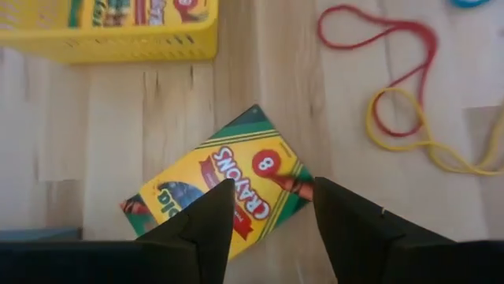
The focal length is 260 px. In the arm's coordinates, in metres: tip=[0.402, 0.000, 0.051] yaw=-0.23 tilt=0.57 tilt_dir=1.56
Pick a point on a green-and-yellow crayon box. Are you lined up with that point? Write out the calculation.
Green-and-yellow crayon box: pixel (250, 175)
Where the gripper would land: (281, 191)
Error right in the image ~ -0.020 m
Error up in the image ~ 0.010 m
Image right, in the arm's axes = (cos(yaw), sin(yaw)) = (cos(-0.23), sin(-0.23)) = (0.974, -0.228)
Image up, in the arm's axes = (-sin(yaw), cos(yaw)) = (0.228, 0.974)
Move = error right * image right + error up * image up = -0.020 * (0.974, -0.228) + 0.010 * (0.228, 0.974) = (-0.017, 0.014) m
Goal = tip + move = (0.402, 0.000) + (-0.017, 0.014) = (0.385, 0.014) m
Length of the move = sqrt((-0.017)**2 + 0.014**2) = 0.022 m
Lined up (within 0.02 m)? 0.022 >= 0.02, so no
